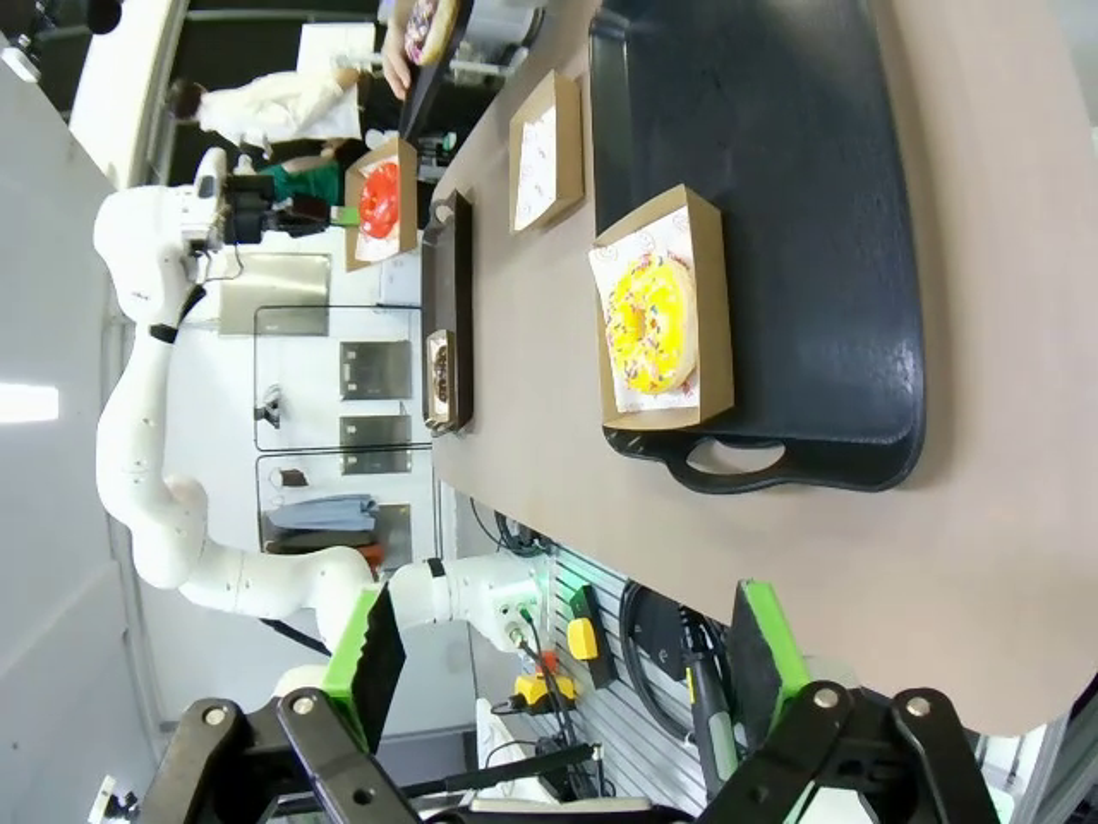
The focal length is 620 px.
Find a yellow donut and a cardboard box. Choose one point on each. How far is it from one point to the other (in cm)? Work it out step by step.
Yellow donut: at (654, 304), depth: about 39.7 cm
Cardboard box: at (707, 239), depth: about 36.4 cm
Difference across the image: about 4.6 cm
Depth difference = 39.7 - 36.4 = 3.3 cm
Total distance = sqrt(difference across the image^2 + depth difference^2) = sqrt(4.6^2 + 3.3^2) = 5.7 cm
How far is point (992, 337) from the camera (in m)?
0.213
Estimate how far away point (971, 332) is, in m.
0.223
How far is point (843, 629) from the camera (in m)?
0.295
